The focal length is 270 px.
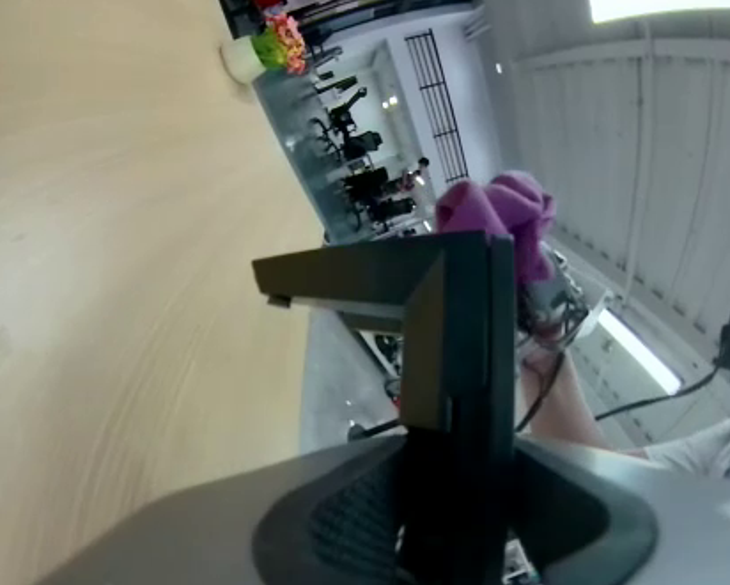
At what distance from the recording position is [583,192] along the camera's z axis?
190.0 centimetres

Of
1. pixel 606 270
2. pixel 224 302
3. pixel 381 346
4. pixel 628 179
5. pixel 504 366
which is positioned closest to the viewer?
pixel 504 366

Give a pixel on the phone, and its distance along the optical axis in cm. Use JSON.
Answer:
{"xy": [470, 343], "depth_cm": 7.9}

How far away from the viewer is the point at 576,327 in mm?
217

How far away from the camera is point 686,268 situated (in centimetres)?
98.3

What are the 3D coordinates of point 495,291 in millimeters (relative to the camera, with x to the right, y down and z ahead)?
(42, -1, 79)

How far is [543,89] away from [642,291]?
84.24 inches

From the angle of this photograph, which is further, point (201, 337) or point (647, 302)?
point (647, 302)

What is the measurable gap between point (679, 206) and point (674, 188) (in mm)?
128

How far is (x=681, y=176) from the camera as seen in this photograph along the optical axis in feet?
2.783

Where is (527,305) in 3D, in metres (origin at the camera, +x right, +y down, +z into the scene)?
(0.148, 0.011, 0.216)

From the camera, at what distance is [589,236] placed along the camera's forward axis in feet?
6.700

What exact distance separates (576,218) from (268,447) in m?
3.087

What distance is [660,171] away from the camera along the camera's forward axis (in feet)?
3.286

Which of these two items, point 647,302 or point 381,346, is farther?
point 381,346

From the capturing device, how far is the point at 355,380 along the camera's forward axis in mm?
2646

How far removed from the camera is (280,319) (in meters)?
0.447
